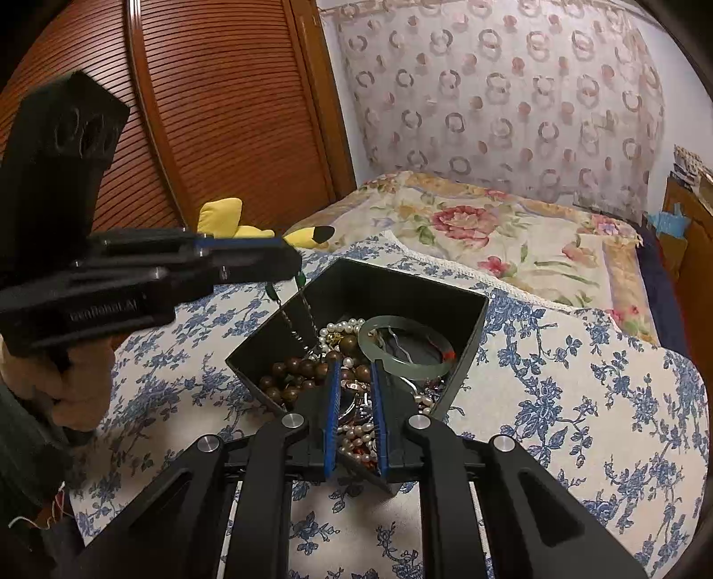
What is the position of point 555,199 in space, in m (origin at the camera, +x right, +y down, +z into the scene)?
(1.369, -0.691, 1.412)

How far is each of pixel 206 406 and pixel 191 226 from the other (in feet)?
2.48

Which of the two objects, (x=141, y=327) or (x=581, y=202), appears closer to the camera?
(x=141, y=327)

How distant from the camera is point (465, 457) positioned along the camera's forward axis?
0.217 feet

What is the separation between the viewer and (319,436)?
2.99 inches

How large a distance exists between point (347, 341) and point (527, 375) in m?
0.14

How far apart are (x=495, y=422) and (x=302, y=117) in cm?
125.5

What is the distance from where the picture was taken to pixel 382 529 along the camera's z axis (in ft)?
0.38

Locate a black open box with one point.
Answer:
(464, 352)

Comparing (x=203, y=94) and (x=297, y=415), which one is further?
(x=203, y=94)

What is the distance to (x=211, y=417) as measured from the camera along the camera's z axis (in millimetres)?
195

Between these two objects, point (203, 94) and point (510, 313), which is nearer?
point (510, 313)

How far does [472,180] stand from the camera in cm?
170.6

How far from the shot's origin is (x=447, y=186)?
1.16m

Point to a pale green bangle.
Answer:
(401, 356)

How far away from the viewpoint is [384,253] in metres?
0.71

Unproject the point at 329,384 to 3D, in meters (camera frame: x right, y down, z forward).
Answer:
(-0.010, 0.032, 0.101)

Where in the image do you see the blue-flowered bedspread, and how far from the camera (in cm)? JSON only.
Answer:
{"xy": [579, 401], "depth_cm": 14.0}

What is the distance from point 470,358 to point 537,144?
187.3 cm

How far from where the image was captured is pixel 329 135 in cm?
115.8
